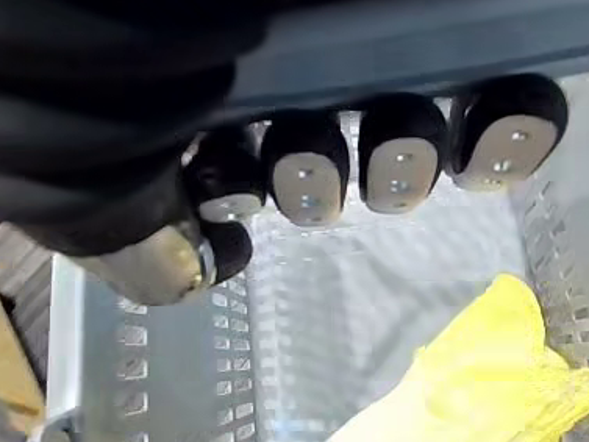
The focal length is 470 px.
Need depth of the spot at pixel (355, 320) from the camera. about 34.8 cm
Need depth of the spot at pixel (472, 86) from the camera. about 8.7 cm
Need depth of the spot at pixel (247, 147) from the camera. about 9.7 cm
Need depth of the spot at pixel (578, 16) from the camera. about 7.5 cm
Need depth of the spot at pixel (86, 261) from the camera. about 8.5 cm
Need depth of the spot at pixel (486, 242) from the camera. about 34.4 cm
